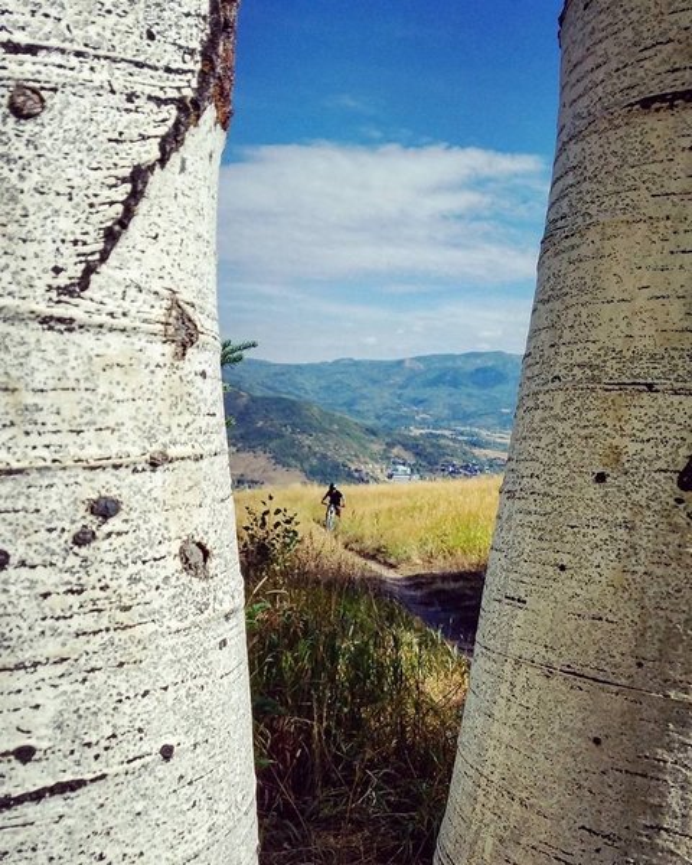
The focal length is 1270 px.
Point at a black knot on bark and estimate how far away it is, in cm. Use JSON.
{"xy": [180, 329], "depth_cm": 118.2}
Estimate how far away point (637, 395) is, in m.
1.269
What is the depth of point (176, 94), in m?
1.179
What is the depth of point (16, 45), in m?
1.159
